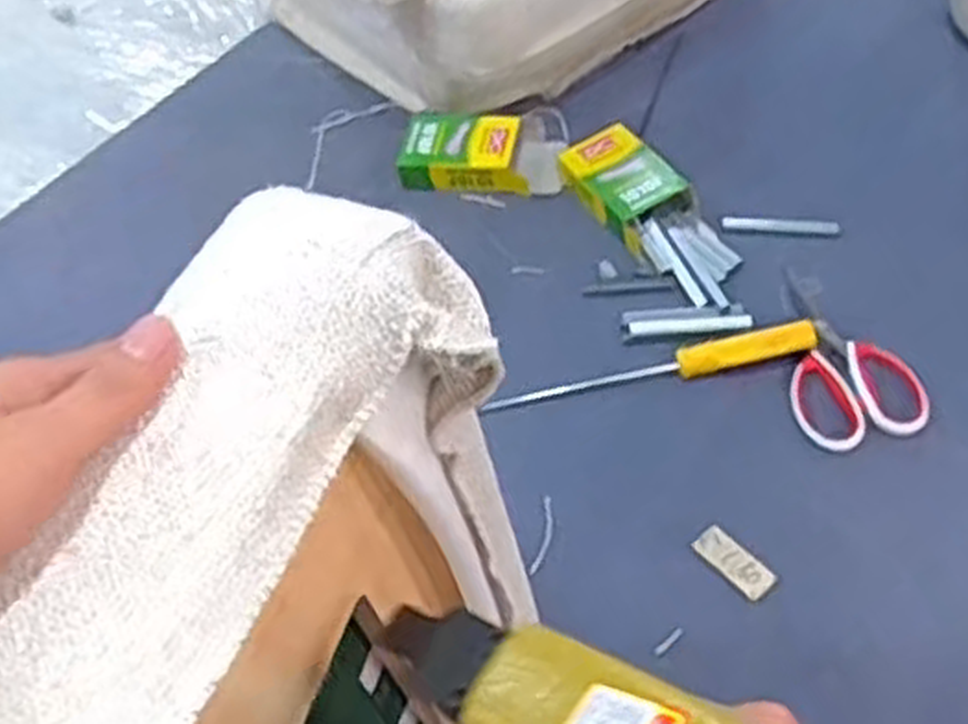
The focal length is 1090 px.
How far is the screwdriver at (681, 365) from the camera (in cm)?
87.8
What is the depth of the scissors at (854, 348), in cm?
88.8
